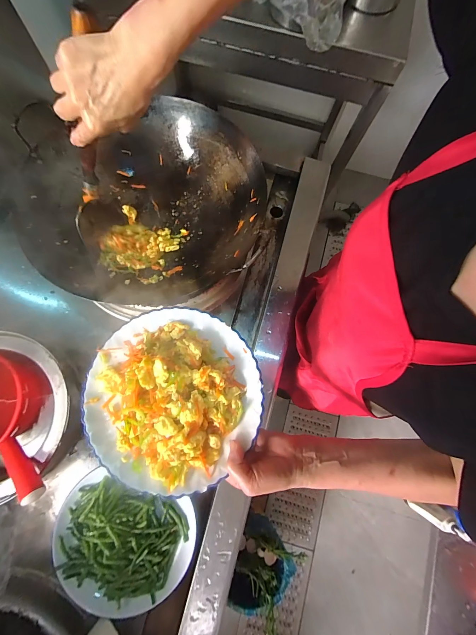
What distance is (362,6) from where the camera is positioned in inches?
24.07

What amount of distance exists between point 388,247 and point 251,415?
25.7 centimetres

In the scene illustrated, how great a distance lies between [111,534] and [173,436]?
11.96 inches

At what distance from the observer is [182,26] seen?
0.272m

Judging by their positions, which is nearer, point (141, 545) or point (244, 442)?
point (244, 442)

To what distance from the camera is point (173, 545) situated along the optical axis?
493 millimetres

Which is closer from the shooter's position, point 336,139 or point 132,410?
point 132,410

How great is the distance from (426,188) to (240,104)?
1.492 m

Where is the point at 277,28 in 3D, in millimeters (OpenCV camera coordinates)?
(87, -635, 598)

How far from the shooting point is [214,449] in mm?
357

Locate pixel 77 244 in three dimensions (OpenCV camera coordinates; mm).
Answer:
(-309, -140, 523)

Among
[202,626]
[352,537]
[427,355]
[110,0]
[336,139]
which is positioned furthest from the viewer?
[336,139]

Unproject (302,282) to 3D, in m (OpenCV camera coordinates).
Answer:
(0.150, -0.080, 0.627)

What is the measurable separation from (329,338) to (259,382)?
4.42 inches

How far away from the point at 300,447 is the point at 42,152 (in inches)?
26.17

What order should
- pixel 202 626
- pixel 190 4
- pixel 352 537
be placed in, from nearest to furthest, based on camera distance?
pixel 190 4, pixel 202 626, pixel 352 537

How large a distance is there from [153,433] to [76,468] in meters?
0.334

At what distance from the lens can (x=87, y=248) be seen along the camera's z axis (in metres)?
0.525

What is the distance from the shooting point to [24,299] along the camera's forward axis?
650mm

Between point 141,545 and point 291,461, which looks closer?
point 291,461

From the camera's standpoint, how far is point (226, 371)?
374 mm

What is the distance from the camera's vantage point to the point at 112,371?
1.242 ft

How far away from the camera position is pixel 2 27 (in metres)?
0.668
